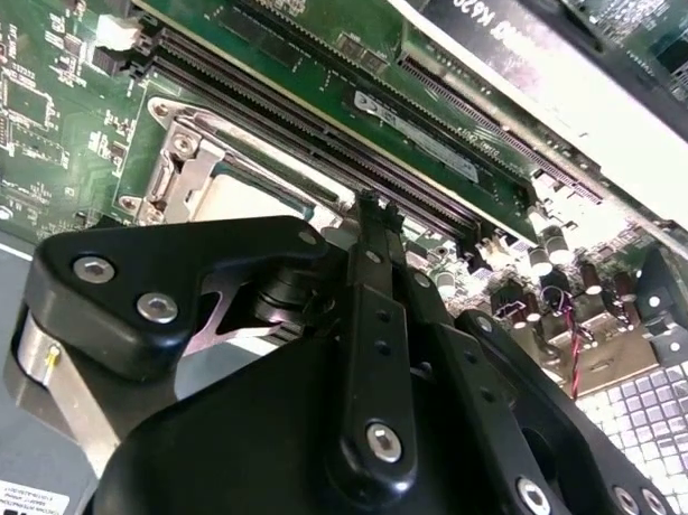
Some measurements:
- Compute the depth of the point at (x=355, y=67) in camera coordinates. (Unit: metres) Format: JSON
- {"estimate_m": 0.138}
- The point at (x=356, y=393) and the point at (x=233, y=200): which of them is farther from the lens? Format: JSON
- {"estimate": "point at (x=233, y=200)"}
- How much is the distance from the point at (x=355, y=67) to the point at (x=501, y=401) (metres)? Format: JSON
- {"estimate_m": 0.106}
